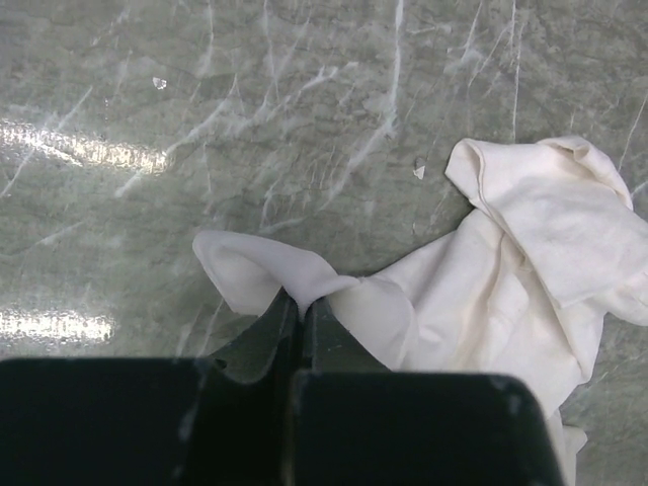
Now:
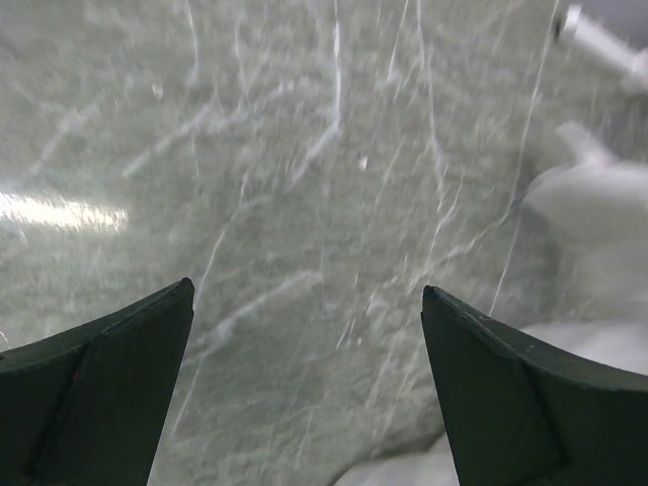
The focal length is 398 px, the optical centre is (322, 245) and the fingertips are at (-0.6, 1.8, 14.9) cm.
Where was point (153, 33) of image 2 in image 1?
[155, 8]
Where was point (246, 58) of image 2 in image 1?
[277, 35]
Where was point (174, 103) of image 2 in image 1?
[181, 100]
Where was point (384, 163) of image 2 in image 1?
[446, 171]
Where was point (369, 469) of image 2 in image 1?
out of view
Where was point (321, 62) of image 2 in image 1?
[376, 37]
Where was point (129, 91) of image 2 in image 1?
[123, 85]
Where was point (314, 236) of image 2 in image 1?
[350, 264]
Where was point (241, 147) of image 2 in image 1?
[265, 155]
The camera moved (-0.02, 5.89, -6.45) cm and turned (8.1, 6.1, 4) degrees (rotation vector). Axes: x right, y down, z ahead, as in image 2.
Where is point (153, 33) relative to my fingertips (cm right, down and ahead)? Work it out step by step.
Same point in image 1: (155, 8)
Lens distortion: small
Corrected for the turn = (155, 8) rotated by (-8.1, -6.1, -4) degrees = (102, 82)
Disparity in x = 102 − 153 = -51 px
Pixels from centre = 102 − 322 = -220 px
Depth = (focal length × move right − pixels from centre × move ahead) / disparity = (398 × (-0.02) − (-220) × (-6.45)) / (-51) = (-7.96 − 1419) / (-51) = -1426.96 / (-51) = 28.0 cm
Right of the camera ≈ -12.1 cm
Down from the camera ≈ -15.1 cm
Offset = (right, down, depth) − fingertips = (-12.1, -15.1, 28.0) − (-0.6, 1.8, 14.9) = (-11.5, -16.9, 13.1) cm
Would closing now pinch that exact spot? no
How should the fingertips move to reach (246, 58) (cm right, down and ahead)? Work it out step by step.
Same point in image 1: (277, 35)
Lens distortion: small
Corrected for the turn = (277, 35) rotated by (-8.1, -6.1, -4) degrees = (225, 104)
Disparity in y = 104 − 58 = 46 px
Pixels from centre = 104 − 245 = -141 px
Depth = (focal length × move down − pixels from centre × move ahead) / disparity = (398 × 5.89 − (-141) × (-6.45)) / 46 = (2344.22 − 909.45) / 46 = 1434.77 / 46 = 31.2 cm
Right of the camera ≈ -6.0 cm
Down from the camera ≈ -14.8 cm
Offset = (right, down, depth) − fingertips = (-6.0, -14.8, 31.2) − (-0.6, 1.8, 14.9) = (-5.4, -16.6, 16.3) cm
Would closing now pinch that exact spot? no
